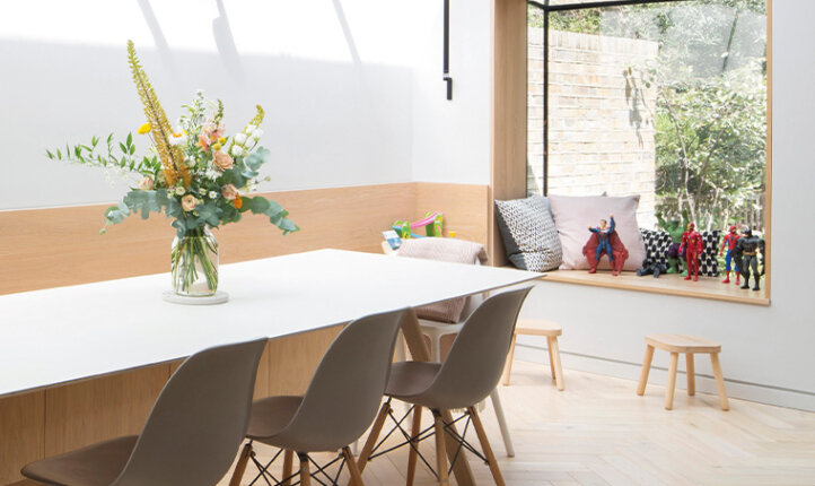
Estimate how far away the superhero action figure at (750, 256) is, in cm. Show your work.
Opposite edges: (749, 228), (743, 289)
True span ≈ 32.6 cm
Span in pixels = √((749 − 743)² + (289 − 228)²) = 61 px
Focal length ≈ 880 px
Depth = focal length × true span / span in pixels = 880 × 32.6 / 61 = 470.3 cm
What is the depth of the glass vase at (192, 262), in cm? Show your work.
Opposite edges: (199, 227), (199, 297)
True span ≈ 22.5 cm
Span in pixels = 297 − 227 = 70 px
Depth = focal length × true span / span in pixels = 880 × 22.5 / 70 = 282.9 cm
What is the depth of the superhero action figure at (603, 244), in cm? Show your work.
Opposite edges: (612, 216), (591, 272)
True span ≈ 35.4 cm
Span in pixels = √((612 − 591)² + (272 − 216)²) = 60 px
Depth = focal length × true span / span in pixels = 880 × 35.4 / 60 = 519.2 cm
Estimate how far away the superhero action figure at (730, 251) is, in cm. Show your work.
Opposite edges: (733, 224), (734, 284)
True span ≈ 32.6 cm
Span in pixels = √((734 − 733)² + (284 − 224)²) = 60 px
Depth = focal length × true span / span in pixels = 880 × 32.6 / 60 = 478.1 cm
